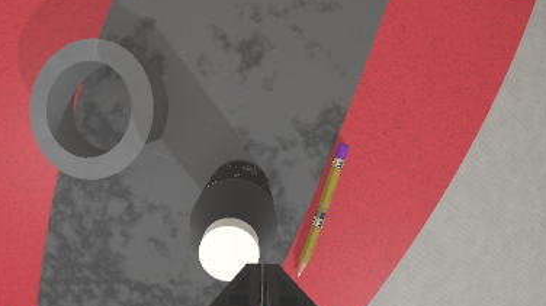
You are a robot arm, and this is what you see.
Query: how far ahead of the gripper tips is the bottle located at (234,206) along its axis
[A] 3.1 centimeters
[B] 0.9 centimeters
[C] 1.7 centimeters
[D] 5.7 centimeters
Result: D
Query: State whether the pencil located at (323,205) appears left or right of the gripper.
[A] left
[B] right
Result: B
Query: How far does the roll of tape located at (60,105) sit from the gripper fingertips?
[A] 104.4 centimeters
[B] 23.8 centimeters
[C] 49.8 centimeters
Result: B
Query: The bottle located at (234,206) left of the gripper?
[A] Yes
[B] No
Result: A
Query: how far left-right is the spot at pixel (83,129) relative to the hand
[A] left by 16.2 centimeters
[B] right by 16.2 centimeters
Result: A
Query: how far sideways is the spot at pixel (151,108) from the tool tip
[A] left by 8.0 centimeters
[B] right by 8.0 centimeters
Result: A
